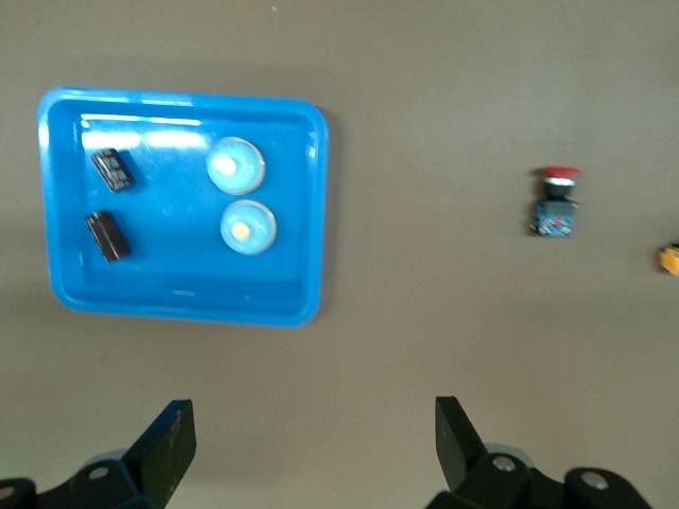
Query: Camera-to-capacitors located at (111, 168) range in cm? A rough figure will do.
Result: About 47 cm from the camera.
Query: Report the depth value at the tray located at (310, 223). I need it in cm. A rough figure will do.
Result: 47 cm or so.
Query: How far does the tray located at (310, 223) sit from the capacitors located at (111, 168) in cm? A rough figure will do.
Result: That's roughly 24 cm.
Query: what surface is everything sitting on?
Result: It's a plain, smooth grey-beige surface.
Query: How far back from the lens is the surface at (126, 188) in cm? A rough figure will do.
Result: Somewhere near 50 cm.
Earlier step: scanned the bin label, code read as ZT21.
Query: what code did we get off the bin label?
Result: The bin label code was ZT21.
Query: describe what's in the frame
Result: A blue tray holding two round shiny blue objects and two small black cylinders, with a small toy figure and a partly visible yellow item off to the right and black gripper parts along the bottom edge.
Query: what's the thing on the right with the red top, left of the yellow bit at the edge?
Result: small toy figure
